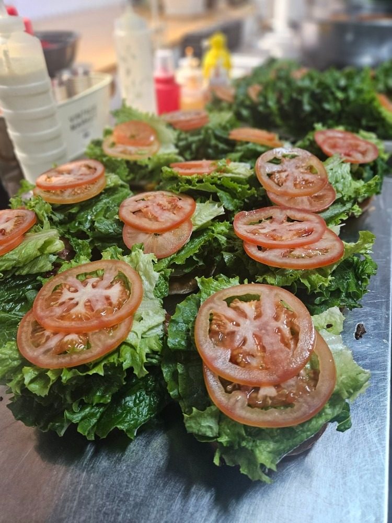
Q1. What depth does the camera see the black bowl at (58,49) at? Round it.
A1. The camera is 117 cm from the black bowl at (58,49).

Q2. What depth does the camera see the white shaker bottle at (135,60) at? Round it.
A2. The camera is 113 cm from the white shaker bottle at (135,60).

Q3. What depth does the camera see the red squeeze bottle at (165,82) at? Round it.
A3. The camera is 120 cm from the red squeeze bottle at (165,82).

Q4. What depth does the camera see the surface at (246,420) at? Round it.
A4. The camera is 63 cm from the surface at (246,420).

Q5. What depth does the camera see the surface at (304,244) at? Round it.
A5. The camera is 73 cm from the surface at (304,244).

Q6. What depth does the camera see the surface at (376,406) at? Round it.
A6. The camera is 70 cm from the surface at (376,406).

